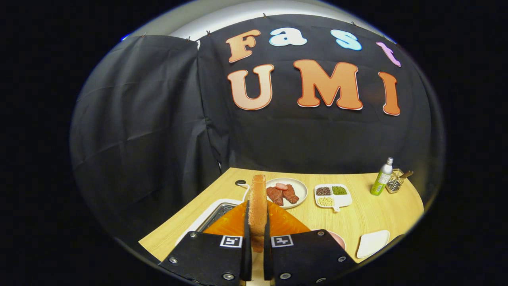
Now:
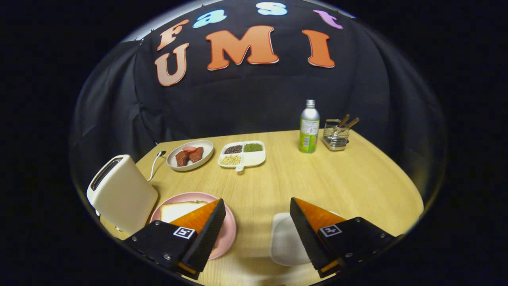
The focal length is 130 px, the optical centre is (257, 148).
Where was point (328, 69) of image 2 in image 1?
[394, 117]
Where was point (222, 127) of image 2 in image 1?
[300, 162]
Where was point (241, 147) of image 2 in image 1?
[329, 189]
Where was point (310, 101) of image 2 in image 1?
[390, 160]
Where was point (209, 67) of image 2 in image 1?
[299, 102]
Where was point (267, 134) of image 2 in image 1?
[343, 176]
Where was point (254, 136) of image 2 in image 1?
[334, 178]
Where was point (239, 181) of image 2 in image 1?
[335, 218]
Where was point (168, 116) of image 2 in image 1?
[241, 140]
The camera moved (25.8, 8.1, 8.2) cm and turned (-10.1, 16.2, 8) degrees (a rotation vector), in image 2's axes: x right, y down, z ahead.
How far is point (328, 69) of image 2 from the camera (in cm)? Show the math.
Match in image 1: (394, 117)
Lens distortion: too large to triangulate
Depth ≈ 48.7 cm
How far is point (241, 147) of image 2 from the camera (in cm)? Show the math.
Match in image 1: (329, 189)
Lens distortion: too large to triangulate
Depth ≈ 52.6 cm
